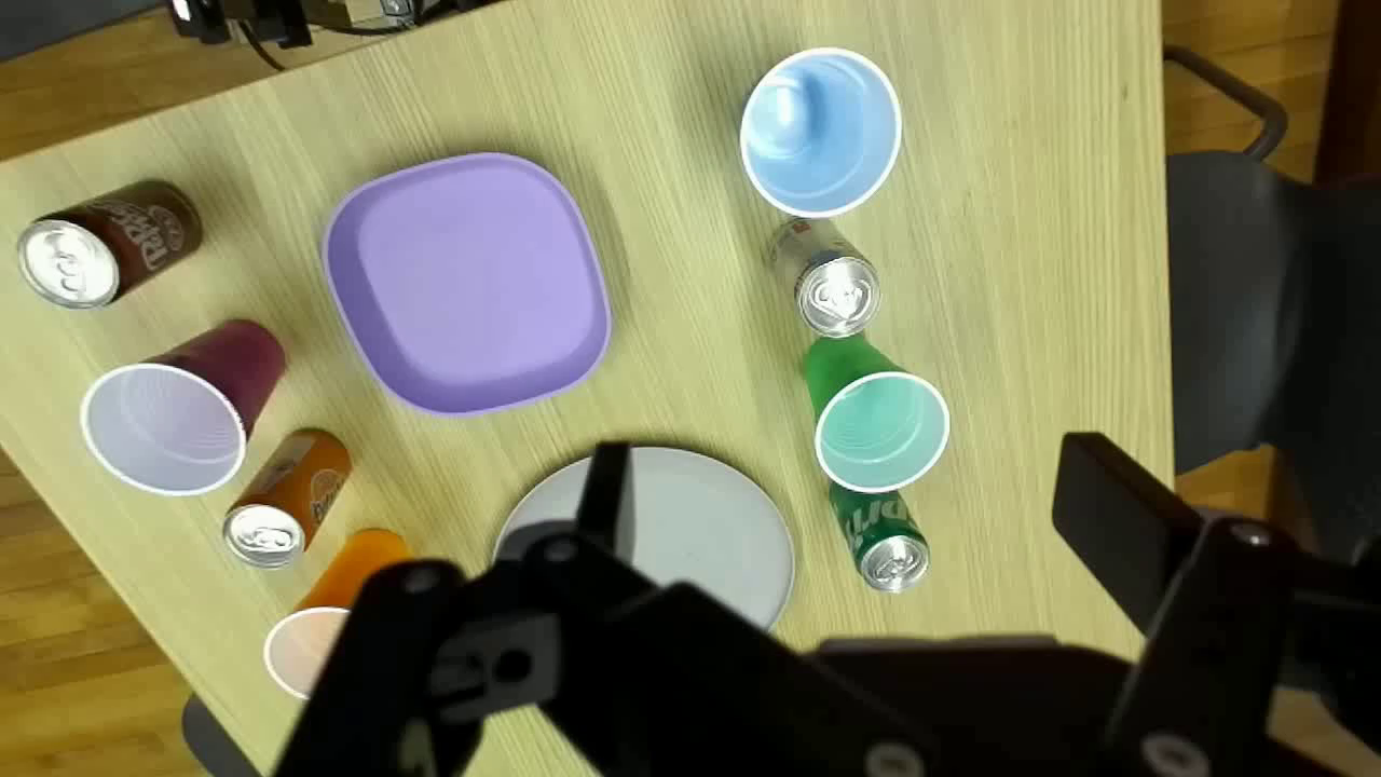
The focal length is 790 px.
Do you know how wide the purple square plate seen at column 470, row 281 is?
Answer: 18.5 cm
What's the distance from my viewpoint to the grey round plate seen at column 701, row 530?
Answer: 69.0 cm
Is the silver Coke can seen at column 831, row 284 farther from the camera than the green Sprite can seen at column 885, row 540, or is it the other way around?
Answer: the green Sprite can
